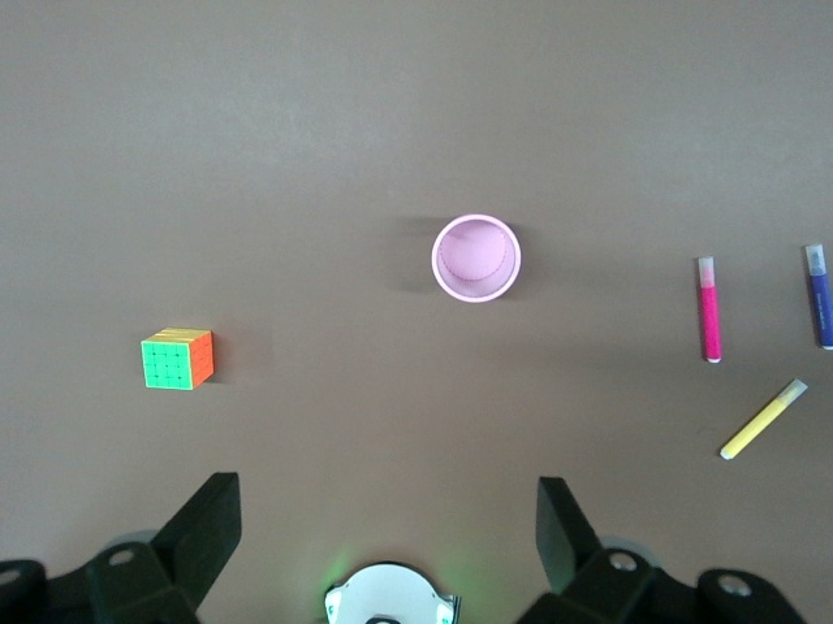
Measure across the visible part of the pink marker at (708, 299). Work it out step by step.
Real size ≈ 12.7 cm
Edge pixels: (705, 256), (714, 361)
Size in pixels = √((714 − 705)² + (361 − 256)²) = 105 px
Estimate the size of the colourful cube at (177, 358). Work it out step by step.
Real size ≈ 7.9 cm
Edge pixels: (177, 328), (177, 389)
Size in pixels = 389 − 328 = 61 px
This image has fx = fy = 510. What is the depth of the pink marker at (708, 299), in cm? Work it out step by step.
Distance = focal length × real size / size in pixels = 510 × 12.7 / 105 = 61.7 cm
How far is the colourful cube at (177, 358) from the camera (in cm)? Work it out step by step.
Distance = focal length × real size / size in pixels = 510 × 7.9 / 61 = 66.0 cm
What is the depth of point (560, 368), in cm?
63.0
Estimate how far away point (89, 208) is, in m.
0.624
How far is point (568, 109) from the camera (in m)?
0.557
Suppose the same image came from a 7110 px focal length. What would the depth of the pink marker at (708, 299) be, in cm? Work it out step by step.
Distance = focal length × real size / size in pixels = 7110 × 12.7 / 105 = 860.0 cm
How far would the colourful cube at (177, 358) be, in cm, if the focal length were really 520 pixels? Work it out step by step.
Distance = focal length × real size / size in pixels = 520 × 7.9 / 61 = 67.3 cm
